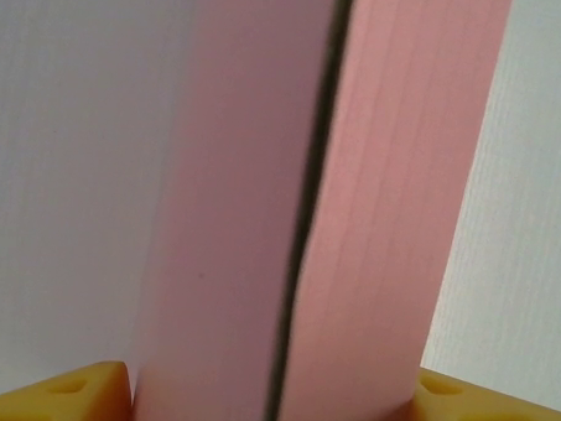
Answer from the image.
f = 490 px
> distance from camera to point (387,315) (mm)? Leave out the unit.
62
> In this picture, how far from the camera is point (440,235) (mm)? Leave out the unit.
63
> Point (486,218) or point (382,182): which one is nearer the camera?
point (382,182)
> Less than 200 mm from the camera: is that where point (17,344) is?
yes
